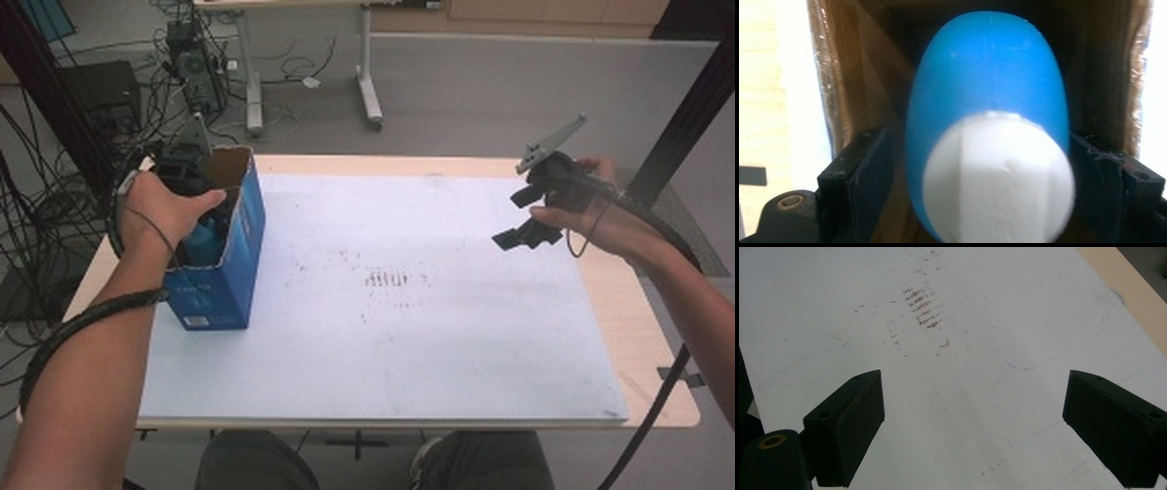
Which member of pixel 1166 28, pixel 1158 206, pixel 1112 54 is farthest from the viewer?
pixel 1166 28

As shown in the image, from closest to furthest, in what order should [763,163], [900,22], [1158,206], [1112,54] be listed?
1. [1158,206]
2. [1112,54]
3. [900,22]
4. [763,163]

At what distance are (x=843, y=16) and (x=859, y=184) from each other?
61 mm

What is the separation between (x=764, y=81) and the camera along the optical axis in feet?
0.899

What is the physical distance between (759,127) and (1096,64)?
0.320m

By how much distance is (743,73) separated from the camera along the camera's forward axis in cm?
27.5

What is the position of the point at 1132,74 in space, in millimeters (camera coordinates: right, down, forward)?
(54, -14, 81)

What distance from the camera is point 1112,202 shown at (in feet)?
0.232

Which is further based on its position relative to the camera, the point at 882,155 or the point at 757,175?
the point at 757,175

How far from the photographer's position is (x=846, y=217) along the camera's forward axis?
65mm

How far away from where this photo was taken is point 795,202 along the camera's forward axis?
62 millimetres

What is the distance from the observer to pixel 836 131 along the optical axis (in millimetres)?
83

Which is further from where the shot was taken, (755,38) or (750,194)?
(750,194)

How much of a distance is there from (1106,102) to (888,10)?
0.117m

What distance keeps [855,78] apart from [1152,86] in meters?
0.256

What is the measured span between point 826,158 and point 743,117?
0.104 m

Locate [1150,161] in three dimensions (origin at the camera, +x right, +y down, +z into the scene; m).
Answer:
(0.184, 0.037, 0.250)

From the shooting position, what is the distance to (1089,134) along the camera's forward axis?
8.7 cm

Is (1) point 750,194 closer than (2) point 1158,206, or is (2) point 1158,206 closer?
(2) point 1158,206

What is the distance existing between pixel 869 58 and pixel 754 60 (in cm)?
23.1

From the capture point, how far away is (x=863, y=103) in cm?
9.4

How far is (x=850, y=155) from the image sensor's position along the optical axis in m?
0.073

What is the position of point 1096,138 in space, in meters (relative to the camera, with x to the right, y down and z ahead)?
(0.045, 0.005, 0.084)
